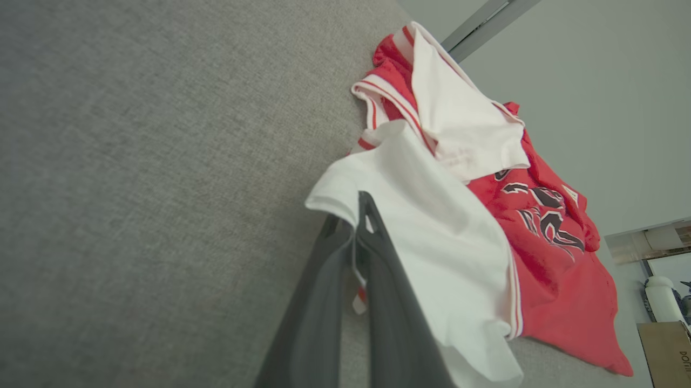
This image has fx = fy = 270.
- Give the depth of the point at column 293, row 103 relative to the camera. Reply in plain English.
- The distance from the camera to the point at column 293, row 103 is 13.6cm.
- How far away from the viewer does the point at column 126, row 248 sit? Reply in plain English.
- In this image, the depth of the point at column 126, row 248 is roughly 8.1cm.
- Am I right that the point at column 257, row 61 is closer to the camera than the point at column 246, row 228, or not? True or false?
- false
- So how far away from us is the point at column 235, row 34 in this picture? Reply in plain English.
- From where the picture was taken, the point at column 235, row 34 is about 13.0cm away.
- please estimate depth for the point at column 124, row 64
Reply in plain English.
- Along the camera's viewing axis, the point at column 124, row 64 is 9.7cm out.
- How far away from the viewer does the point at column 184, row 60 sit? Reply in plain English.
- The z-distance from the camera to the point at column 184, row 60 is 11.1cm.
